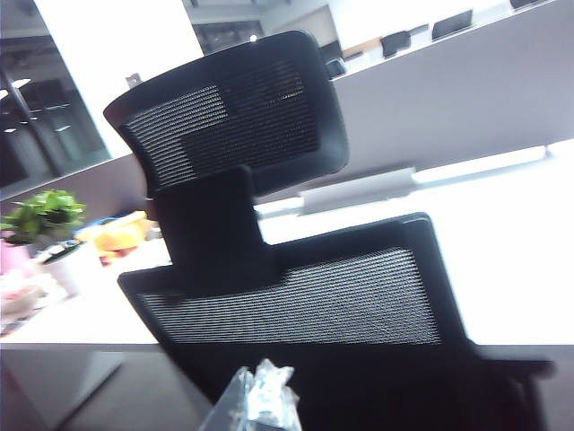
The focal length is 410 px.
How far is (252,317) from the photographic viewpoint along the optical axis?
1.760 feet

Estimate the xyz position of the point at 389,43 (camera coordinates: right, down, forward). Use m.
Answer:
(0.779, -1.364, 3.276)

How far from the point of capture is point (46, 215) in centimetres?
122.5

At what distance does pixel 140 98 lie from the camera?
462 mm

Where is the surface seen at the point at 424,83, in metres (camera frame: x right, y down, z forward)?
(0.337, -0.331, 1.042)

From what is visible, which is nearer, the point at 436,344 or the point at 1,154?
the point at 436,344

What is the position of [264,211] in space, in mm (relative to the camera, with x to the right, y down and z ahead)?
(-99, -10, 1437)

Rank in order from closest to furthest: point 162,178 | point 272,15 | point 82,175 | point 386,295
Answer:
point 386,295 < point 162,178 < point 82,175 < point 272,15

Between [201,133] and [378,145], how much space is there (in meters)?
0.797

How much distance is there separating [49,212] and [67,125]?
4.449m

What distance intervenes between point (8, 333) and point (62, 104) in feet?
14.947

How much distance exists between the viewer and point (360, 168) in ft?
4.024

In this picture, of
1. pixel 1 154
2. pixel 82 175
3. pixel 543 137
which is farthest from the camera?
pixel 1 154

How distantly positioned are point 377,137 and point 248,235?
82.5 centimetres

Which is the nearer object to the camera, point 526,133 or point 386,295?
point 386,295

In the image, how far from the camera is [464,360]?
0.473 m

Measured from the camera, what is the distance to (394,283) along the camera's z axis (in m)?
0.442

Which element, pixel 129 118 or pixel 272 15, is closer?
pixel 129 118

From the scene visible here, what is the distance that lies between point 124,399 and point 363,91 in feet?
6.157

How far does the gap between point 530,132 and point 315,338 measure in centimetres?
82.0

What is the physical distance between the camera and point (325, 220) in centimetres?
114.3

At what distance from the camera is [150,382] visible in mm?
2083

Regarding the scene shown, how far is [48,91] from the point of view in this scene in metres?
4.919
